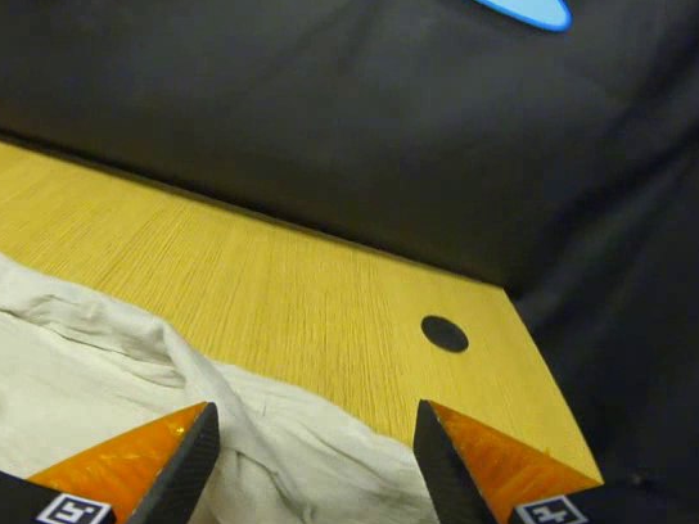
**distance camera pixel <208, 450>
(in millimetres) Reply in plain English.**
About 129 millimetres.

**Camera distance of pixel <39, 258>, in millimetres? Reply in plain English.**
Pixel <39, 258> sits about 253 millimetres away.

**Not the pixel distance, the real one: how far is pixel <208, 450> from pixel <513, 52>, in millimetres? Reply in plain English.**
It comes to 493 millimetres.

